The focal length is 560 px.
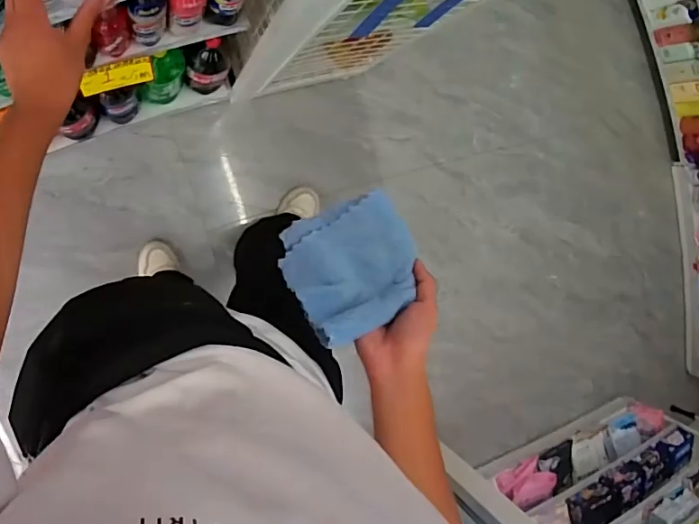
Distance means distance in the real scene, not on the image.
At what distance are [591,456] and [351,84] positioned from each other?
58.84 inches

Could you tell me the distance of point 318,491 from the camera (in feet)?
0.996

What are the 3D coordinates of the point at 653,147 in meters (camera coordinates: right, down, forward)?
(1.251, -0.504, 1.975)

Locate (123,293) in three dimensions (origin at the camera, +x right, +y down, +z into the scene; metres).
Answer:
(-0.206, 0.026, 0.478)

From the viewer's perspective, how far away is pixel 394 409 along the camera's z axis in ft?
1.752

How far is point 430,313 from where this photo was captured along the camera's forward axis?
0.573 m

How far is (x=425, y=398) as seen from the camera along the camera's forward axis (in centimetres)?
54.1

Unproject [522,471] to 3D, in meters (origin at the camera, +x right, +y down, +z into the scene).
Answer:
(0.616, 0.673, 1.734)

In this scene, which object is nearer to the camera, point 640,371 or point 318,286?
point 318,286

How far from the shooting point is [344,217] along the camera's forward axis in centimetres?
59.7

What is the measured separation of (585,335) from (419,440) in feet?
5.288

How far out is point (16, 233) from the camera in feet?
1.235

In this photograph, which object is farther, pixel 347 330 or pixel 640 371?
pixel 640 371

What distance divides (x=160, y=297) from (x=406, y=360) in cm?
24.6

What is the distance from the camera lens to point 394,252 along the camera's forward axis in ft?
1.956

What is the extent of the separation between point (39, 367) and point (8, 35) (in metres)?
0.302

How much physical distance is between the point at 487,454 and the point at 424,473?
1390mm

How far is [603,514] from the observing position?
153.1 cm

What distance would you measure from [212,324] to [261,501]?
0.232m

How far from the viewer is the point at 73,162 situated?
4.202ft
